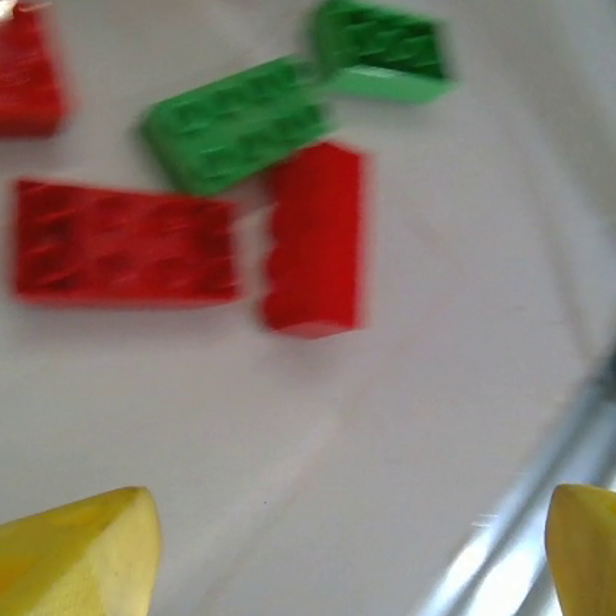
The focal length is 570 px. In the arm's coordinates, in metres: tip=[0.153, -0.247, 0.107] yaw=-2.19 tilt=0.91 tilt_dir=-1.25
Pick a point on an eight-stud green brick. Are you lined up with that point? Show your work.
Eight-stud green brick: at (379, 51)
Spot straight below the gripper: (159, 486)
Gap right in the image ≈ 0.072 m
Gap up in the image ≈ 0.167 m
Image right, in the arm's axes = (cos(yaw), sin(yaw)) = (cos(-2.19), sin(-2.19)) = (-0.580, -0.814)
Image up, in the arm's axes = (-sin(yaw), cos(yaw)) = (0.814, -0.580)
Move = gap right × image right + gap up × image up = 0.072 × (-0.580, -0.814) + 0.167 × (0.814, -0.580) = (0.094, -0.155) m
New position = tip + move = (0.153, -0.247) + (0.094, -0.155) = (0.247, -0.402) m
Length of the move = √(0.094² + (-0.155)²) = 0.181 m
Lined up (within 0.02 m)? 0.181 ≥ 0.02, so no
